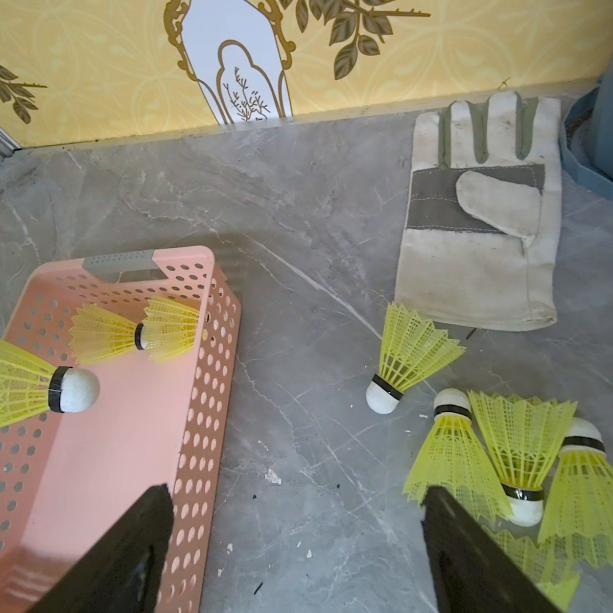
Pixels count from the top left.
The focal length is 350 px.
end effector tip to the glove at column 478, row 249 distance:
306 mm
